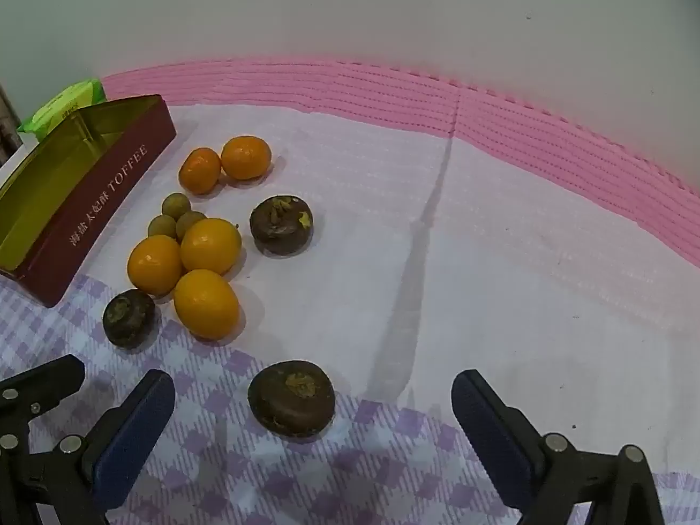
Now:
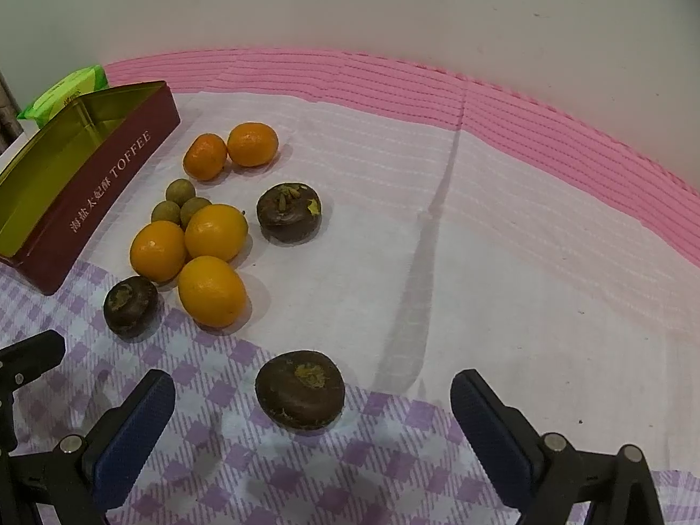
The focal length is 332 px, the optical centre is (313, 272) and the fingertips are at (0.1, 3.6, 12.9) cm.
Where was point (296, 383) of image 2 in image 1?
[287, 392]
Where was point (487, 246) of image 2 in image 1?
[480, 253]
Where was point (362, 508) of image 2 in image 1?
[353, 513]
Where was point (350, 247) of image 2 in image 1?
[342, 257]
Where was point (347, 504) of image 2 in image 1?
[339, 510]
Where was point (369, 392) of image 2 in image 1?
[360, 400]
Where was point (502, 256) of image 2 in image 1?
[496, 262]
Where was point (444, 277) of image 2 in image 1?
[436, 285]
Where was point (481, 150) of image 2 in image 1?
[474, 156]
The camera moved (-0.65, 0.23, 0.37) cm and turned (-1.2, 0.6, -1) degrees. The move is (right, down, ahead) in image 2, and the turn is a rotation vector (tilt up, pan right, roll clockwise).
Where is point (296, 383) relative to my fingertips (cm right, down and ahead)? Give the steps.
Same point in image 1: (287, 392)
Lens distortion: small
Without the rotation = (287, 392) rotated by (1.2, -0.6, 1) degrees = (282, 384)
Parallax in x = 282 - 296 = -14 px
Pixels from centre = 282 - 313 = -31 px
Depth = (focal length · move right - pixels from centre · move ahead) / parallax = (332 · (-0.65) - (-31) · 0.37) / (-14) = (-215.8 - (-11.47)) / (-14) = -204.33 / (-14) = 14.6 cm
Right of the camera ≈ -0.8 cm
Down from the camera ≈ 5.1 cm
Offset = (right, down, depth) - fingertips = (-0.8, 5.1, 14.6) - (0.1, 3.6, 12.9) = (-0.9, 1.5, 1.7) cm
If I closed now, would that point be between the fingertips? no
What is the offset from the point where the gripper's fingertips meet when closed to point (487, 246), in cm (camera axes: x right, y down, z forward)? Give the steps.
Same point in image 1: (480, 253)
Lens distortion: too large to triangulate
Depth ≈ 19.7 cm
Right of the camera ≈ 11.5 cm
Down from the camera ≈ -1.7 cm
Offset = (right, down, depth) - fingertips = (11.5, -1.7, 19.7) - (0.1, 3.6, 12.9) = (11.4, -5.3, 6.8) cm
If I closed now, would that point be between the fingertips? no
